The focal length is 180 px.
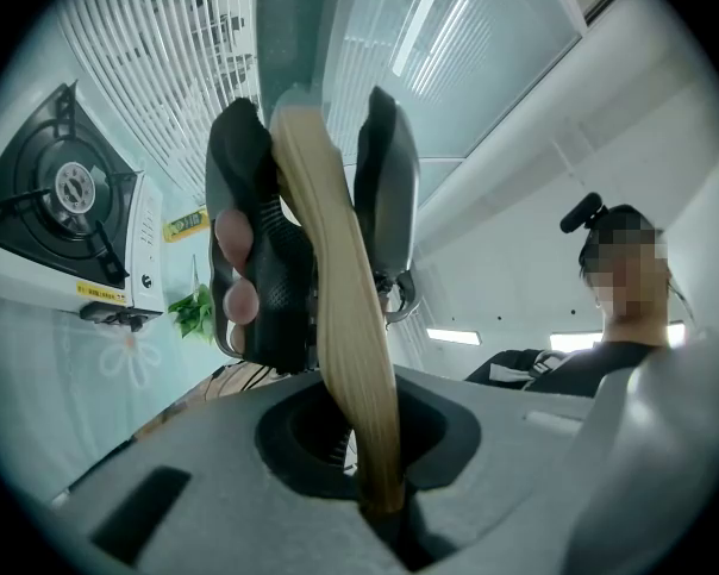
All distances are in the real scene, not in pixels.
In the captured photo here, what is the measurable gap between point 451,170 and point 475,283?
1848 millimetres

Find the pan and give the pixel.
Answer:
(293, 30)

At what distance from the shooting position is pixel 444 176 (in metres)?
1.148

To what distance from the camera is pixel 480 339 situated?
2.065 meters

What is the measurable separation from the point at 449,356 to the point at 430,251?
2190 millimetres

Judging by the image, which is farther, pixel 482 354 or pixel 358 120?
pixel 482 354

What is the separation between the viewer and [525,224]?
146.7 cm

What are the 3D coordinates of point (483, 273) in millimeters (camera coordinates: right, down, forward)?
(1731, -183, 2206)

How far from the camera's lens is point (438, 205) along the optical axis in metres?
1.665

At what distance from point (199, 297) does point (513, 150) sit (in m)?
2.051

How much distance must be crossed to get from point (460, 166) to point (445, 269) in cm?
203.4

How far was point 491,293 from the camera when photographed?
2194 mm

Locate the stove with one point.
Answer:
(63, 201)

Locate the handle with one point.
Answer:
[338, 322]

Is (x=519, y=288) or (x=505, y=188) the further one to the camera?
(x=519, y=288)

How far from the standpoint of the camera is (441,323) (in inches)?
134.33

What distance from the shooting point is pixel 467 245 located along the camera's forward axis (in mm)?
2299

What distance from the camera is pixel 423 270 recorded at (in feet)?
11.027

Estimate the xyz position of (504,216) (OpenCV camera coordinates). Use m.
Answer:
(1.682, -0.814, 1.658)

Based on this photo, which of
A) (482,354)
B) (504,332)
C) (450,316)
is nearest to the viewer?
(504,332)
